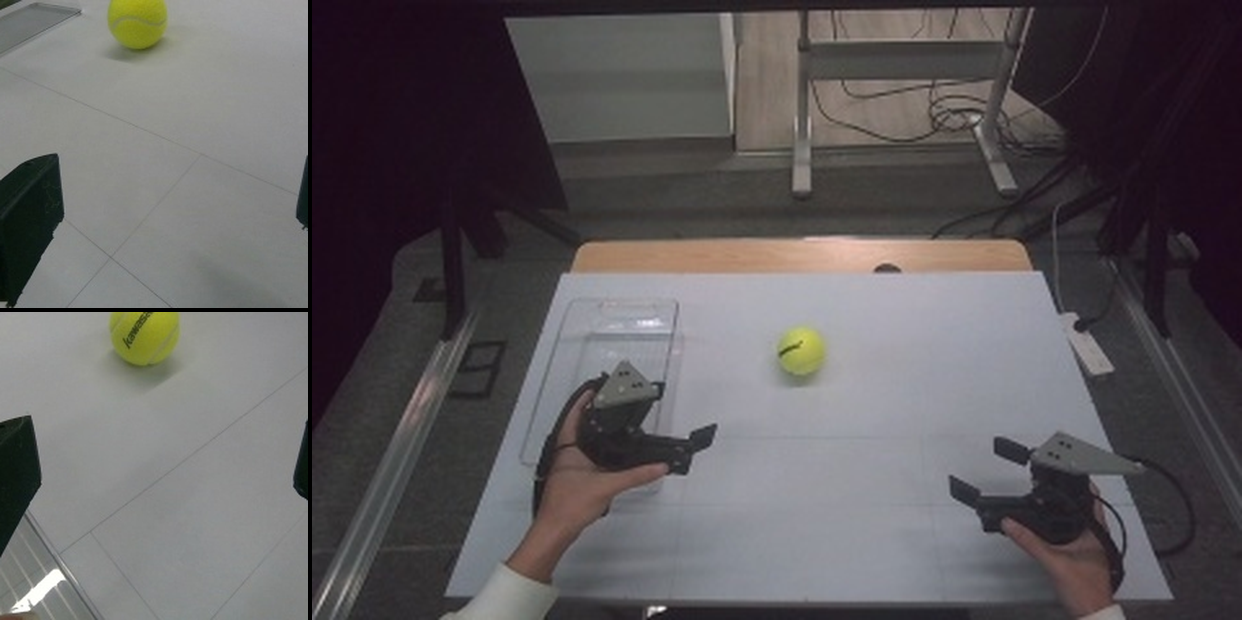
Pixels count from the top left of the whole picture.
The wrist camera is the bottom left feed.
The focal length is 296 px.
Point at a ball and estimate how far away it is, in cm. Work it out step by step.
Location: (145, 327)
Opposite edges: (111, 329), (179, 329)
Apparent span = 179 − 111 = 68 px
Physical span ≈ 6.0 cm
Depth = focal length × physical span ÷ apparent span = 296 × 6.0 ÷ 68 = 26.1 cm
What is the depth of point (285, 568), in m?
0.195
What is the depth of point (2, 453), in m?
0.076
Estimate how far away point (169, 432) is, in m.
0.248
